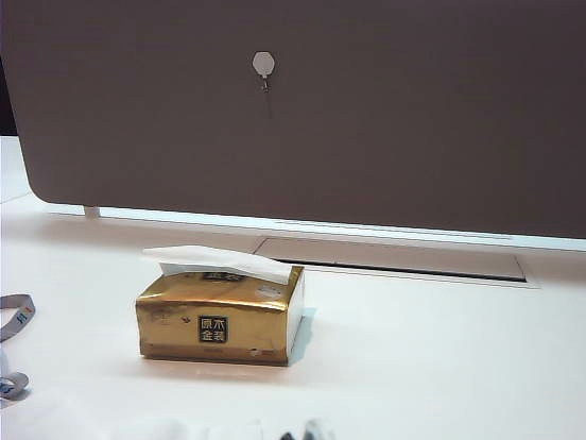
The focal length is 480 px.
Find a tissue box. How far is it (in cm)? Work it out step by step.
Pixel: (231, 318)
Edge pixels: (219, 272), (219, 360)
Size in pixels = 360 - 272 = 88 px
True size: about 8.0 cm
Depth = focal length * true size / size in pixels = 480 * 8.0 / 88 = 43.6 cm
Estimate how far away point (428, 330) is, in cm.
50.8
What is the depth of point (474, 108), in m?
0.664
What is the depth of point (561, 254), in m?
0.731
